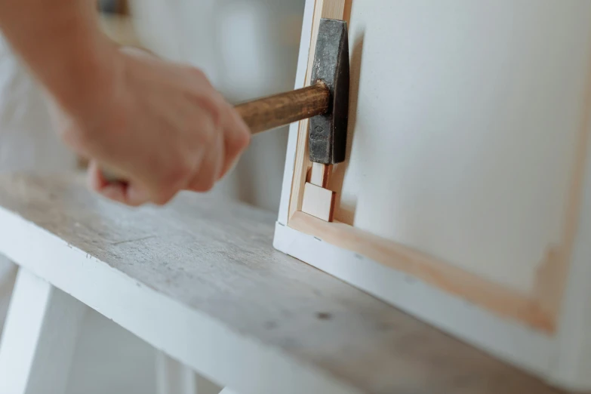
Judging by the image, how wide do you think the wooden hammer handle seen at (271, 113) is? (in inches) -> 0.8 inches.
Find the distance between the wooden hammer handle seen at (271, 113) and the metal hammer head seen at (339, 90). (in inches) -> 2.6 inches.
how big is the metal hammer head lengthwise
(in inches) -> 4.0 inches.
